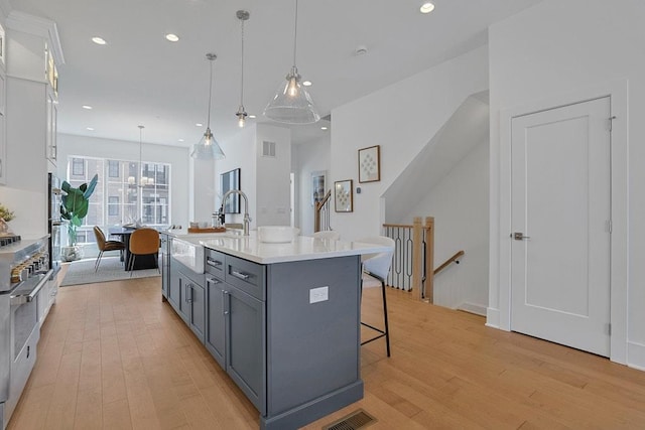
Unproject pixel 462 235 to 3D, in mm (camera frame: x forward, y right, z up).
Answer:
(5363, 2369, -342)

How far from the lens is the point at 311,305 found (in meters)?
1.74

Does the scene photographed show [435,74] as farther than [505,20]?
Yes

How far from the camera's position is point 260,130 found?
6734 mm

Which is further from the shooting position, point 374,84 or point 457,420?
point 374,84

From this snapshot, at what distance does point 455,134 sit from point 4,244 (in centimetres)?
490

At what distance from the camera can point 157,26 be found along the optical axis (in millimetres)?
3252

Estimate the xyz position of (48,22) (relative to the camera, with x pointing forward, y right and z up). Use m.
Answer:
(3.13, -2.71, 1.91)

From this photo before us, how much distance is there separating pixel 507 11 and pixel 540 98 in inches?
35.5

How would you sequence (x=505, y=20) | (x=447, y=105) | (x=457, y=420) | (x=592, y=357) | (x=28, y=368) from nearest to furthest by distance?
(x=457, y=420) < (x=28, y=368) < (x=592, y=357) < (x=505, y=20) < (x=447, y=105)

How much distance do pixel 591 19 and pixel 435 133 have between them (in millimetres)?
1807

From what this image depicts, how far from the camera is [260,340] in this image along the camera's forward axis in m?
1.62

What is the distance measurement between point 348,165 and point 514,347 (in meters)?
3.62

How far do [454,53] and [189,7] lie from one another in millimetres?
2940

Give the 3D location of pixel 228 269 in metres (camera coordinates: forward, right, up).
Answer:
(1.97, -0.59, -0.34)

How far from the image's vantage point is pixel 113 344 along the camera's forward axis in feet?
9.06

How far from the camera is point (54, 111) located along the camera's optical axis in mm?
3768

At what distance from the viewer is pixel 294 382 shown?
169cm

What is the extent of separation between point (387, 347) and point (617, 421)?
1349mm

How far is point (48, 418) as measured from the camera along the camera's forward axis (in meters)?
1.77

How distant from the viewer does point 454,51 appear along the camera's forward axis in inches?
148

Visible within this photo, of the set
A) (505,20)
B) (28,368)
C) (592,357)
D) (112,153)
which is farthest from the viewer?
(112,153)

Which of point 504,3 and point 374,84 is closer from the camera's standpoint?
point 504,3
